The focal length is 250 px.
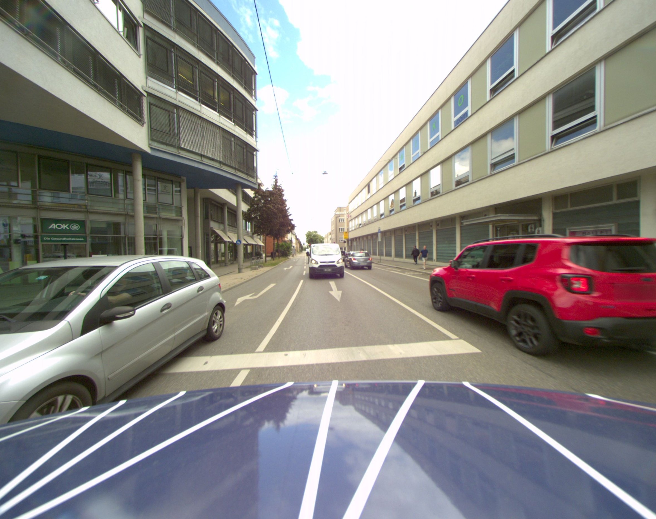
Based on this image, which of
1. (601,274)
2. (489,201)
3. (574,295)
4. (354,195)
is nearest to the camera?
(601,274)

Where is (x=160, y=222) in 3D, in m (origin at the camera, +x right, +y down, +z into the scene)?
(-10.65, -2.37, 16.54)

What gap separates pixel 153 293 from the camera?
11.0 feet

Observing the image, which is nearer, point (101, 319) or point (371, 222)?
point (101, 319)

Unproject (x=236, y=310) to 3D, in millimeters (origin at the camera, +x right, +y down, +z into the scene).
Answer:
(-2727, 1508, 7763)

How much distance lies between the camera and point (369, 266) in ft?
63.2

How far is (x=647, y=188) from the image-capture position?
7.60 m

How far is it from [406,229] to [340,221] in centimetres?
5155

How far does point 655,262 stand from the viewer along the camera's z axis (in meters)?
2.39

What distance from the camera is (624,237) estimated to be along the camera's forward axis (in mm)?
8307

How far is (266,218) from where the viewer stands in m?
30.4

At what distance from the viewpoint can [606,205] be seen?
880cm

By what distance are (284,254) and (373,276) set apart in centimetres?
3903

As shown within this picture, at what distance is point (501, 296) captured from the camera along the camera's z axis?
3896mm

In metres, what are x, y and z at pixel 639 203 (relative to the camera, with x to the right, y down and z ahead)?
(10.09, -1.82, 7.86)

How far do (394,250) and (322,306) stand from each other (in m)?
25.0

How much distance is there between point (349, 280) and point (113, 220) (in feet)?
45.2

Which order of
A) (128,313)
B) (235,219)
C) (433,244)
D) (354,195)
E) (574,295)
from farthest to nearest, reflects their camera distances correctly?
(354,195), (235,219), (433,244), (128,313), (574,295)

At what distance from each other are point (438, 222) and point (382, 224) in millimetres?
12306

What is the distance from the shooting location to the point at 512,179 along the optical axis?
11.7 metres

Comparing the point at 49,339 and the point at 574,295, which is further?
the point at 574,295

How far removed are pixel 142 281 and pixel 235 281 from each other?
1202 centimetres
